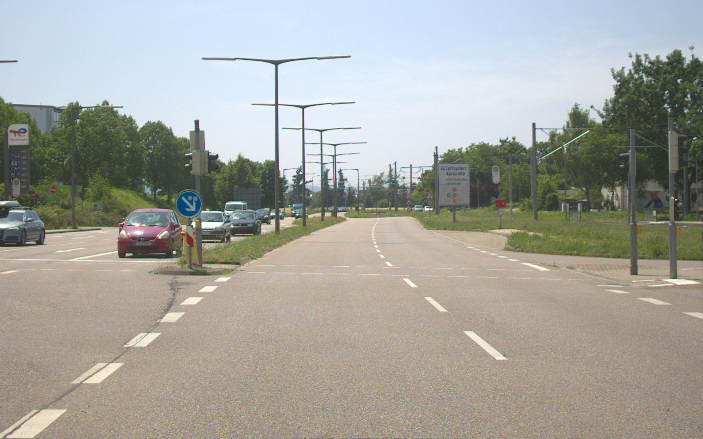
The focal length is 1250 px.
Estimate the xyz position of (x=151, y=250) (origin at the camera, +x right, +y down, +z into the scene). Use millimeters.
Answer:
(-6039, 1088, 38297)

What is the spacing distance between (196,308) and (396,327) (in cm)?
398

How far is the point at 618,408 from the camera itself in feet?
31.9

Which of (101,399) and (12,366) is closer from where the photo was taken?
(101,399)

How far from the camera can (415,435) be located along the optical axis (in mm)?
8383

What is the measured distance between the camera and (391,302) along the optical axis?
20264 millimetres

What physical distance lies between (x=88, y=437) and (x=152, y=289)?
1479 cm

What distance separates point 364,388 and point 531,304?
9789mm

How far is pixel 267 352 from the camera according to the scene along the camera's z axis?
13.3m

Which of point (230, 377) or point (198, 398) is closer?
point (198, 398)

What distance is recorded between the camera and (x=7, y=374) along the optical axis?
455 inches

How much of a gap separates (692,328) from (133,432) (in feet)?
32.2

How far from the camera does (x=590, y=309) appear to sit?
19.3 metres

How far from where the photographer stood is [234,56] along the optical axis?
62.4 m

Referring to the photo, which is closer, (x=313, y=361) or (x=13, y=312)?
(x=313, y=361)

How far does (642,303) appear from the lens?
67.9 ft

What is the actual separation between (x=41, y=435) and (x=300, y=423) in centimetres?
179

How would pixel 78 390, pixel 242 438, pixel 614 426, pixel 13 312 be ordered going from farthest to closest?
pixel 13 312 > pixel 78 390 > pixel 614 426 > pixel 242 438

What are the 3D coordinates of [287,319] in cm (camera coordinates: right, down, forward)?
(-84, 143, 1729)

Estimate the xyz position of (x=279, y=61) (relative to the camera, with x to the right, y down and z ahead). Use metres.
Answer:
(-3.46, -7.62, 62.53)

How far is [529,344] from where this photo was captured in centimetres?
1424

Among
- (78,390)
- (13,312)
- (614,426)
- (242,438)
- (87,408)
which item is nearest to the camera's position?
(242,438)

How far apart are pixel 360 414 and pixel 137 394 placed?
204 centimetres
